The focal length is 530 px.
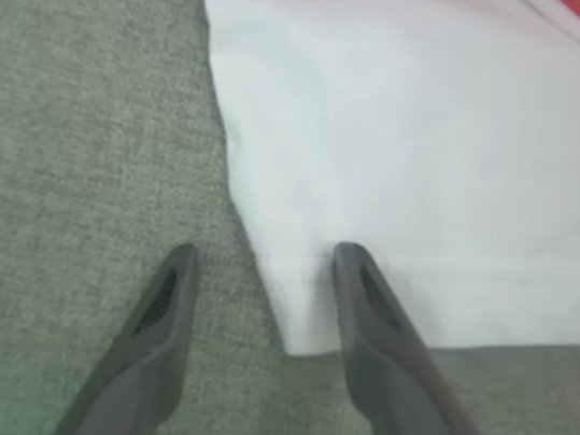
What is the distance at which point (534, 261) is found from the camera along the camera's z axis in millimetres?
128

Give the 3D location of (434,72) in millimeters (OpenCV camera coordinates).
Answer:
(33, -33, 122)

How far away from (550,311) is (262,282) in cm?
7.5

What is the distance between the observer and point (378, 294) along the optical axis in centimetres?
9.2

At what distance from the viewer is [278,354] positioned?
0.10 m

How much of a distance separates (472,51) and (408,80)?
0.066 ft

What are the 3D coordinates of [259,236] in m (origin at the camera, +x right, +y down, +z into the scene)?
(-0.006, 0.004, 0.106)

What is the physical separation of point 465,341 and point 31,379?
0.09 metres

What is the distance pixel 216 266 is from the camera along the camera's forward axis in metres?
0.10

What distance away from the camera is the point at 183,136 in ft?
0.34

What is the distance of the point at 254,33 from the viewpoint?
11.1 centimetres

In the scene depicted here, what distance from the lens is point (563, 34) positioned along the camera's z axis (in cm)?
13.8

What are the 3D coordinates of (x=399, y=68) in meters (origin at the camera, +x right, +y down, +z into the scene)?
(0.024, -0.033, 0.119)

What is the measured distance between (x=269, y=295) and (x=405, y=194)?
0.128 feet

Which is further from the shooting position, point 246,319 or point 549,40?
point 549,40

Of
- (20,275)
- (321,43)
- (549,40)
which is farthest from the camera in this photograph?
(549,40)

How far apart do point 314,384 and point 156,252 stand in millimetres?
41

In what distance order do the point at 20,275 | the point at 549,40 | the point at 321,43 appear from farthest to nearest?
the point at 549,40
the point at 321,43
the point at 20,275

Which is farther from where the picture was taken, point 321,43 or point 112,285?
point 321,43

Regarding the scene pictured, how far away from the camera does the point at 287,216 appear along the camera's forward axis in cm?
11.0

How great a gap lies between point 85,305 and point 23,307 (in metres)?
0.01

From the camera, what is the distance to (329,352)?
0.11m

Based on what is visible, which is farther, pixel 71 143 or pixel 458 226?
pixel 458 226
